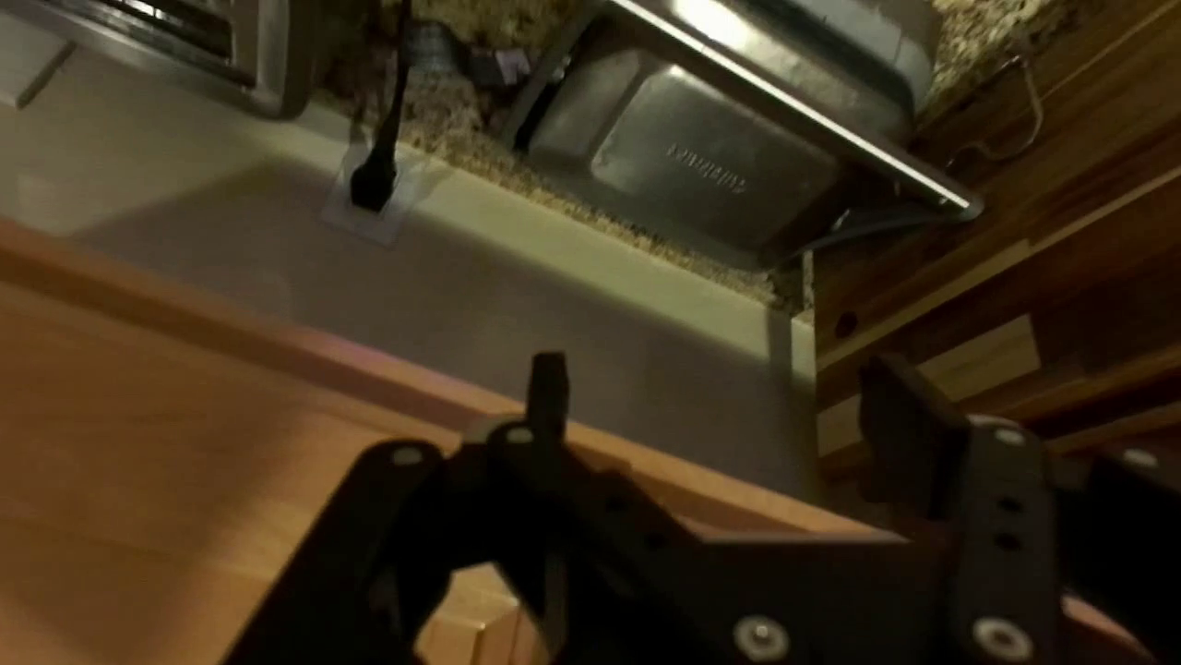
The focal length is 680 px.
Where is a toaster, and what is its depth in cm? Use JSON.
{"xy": [711, 114], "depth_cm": 52.9}
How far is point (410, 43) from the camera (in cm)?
55.6
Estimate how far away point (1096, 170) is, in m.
0.501
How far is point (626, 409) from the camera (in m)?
0.664
